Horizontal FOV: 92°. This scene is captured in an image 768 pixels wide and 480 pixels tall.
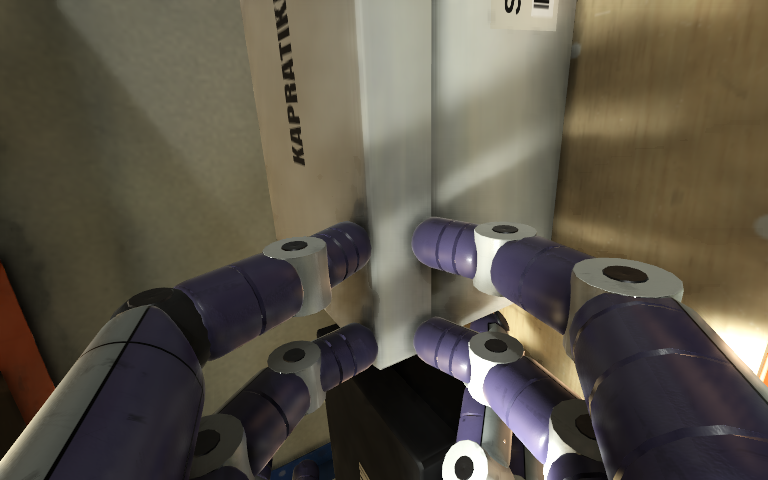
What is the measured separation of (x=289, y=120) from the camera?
0.249m

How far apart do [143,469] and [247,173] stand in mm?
438

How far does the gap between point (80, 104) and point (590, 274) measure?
1.530 feet

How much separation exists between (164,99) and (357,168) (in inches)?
13.26

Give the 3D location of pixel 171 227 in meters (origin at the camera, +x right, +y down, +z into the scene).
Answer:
(-0.250, -0.015, 0.435)

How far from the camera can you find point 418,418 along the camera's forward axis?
0.921ft

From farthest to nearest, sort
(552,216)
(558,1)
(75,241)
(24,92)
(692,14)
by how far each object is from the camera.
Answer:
(75,241), (24,92), (552,216), (558,1), (692,14)

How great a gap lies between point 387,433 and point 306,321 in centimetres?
30.0

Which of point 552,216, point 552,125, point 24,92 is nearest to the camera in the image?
point 552,125

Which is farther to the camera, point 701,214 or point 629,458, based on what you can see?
point 701,214

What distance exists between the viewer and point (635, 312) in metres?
0.089

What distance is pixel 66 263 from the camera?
39.4cm

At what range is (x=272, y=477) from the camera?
23.46 inches

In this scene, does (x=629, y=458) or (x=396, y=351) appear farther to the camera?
(x=396, y=351)

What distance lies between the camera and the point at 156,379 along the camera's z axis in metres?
0.080

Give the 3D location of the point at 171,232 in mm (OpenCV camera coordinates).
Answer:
(-251, -9, 436)

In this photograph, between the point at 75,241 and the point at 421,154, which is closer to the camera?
the point at 421,154

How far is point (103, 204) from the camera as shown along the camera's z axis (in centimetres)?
39.7

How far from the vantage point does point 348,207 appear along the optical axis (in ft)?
0.645

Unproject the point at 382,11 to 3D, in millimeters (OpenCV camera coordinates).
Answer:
(-1, -93, 150)

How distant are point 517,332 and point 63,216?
1.509 ft

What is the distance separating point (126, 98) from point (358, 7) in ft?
1.160

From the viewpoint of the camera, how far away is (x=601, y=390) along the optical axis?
78mm
